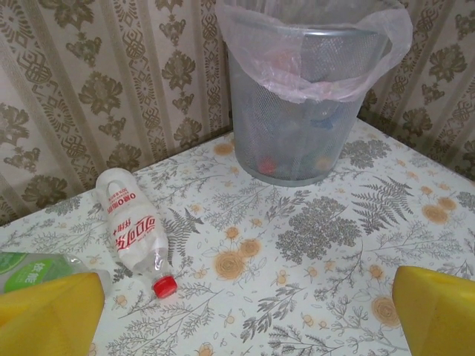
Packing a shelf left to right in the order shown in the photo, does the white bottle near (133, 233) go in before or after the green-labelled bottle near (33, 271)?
after
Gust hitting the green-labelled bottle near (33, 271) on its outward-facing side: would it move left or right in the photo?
right
